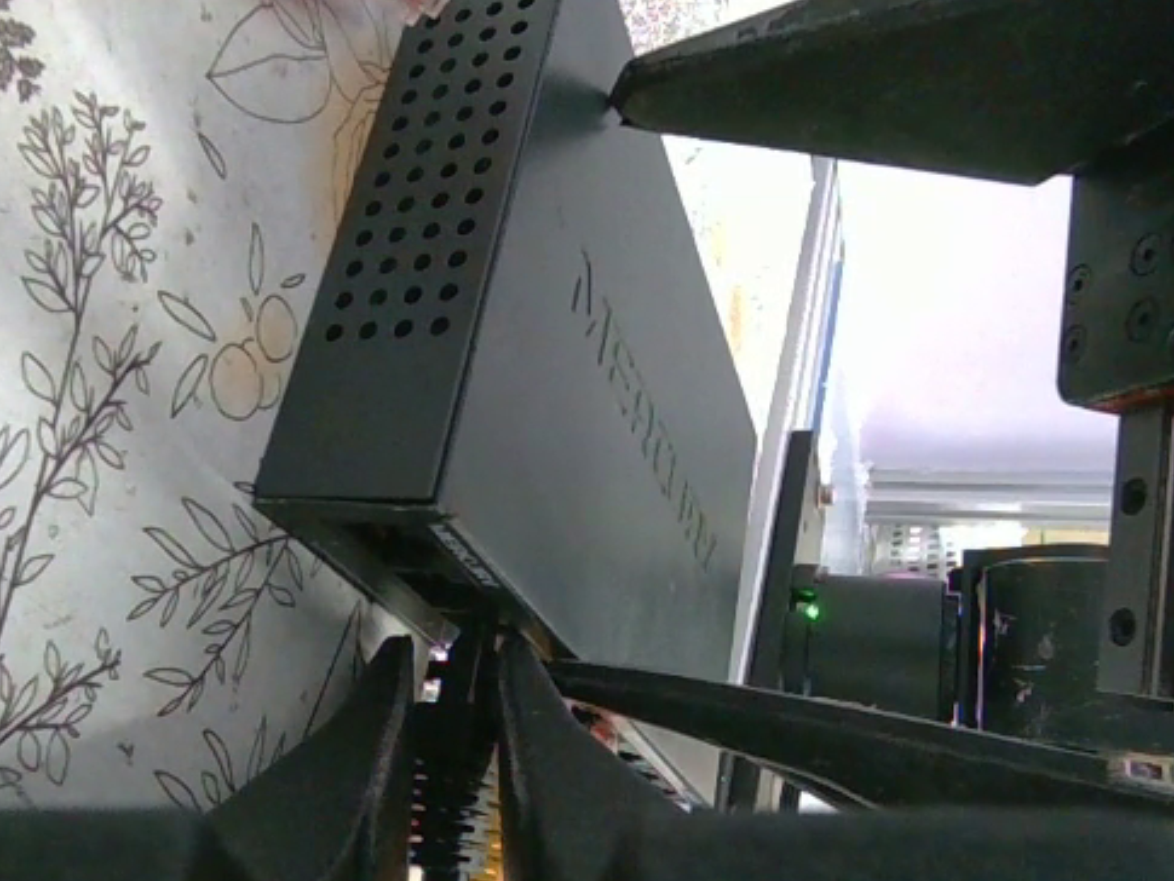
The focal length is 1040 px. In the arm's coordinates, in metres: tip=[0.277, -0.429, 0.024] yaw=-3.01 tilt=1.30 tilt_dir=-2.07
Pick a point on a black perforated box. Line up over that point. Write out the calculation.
Black perforated box: at (509, 458)
Going straight down, the gripper lands at: (459, 647)
Error right in the image ≈ -0.014 m, ignoring height (the point only appears right of the landing spot because of the viewpoint)
Error up in the image ≈ 0.026 m
Image right, in the arm's axes = (cos(yaw), sin(yaw)) = (cos(-3.01), sin(-3.01)) = (-0.991, -0.131)
Image up, in the arm's axes = (-sin(yaw), cos(yaw)) = (0.131, -0.991)
Move = error right * image right + error up * image up = -0.014 * (-0.991, -0.131) + 0.026 * (0.131, -0.991) = (0.017, -0.024) m
Goal = tip + move = (0.277, -0.429) + (0.017, -0.024) = (0.294, -0.453) m
Distance to move = sqrt(0.017^2 + (-0.024)^2) = 0.029 m
Already lined up (within 0.02 m)? 0.029 >= 0.02, so no
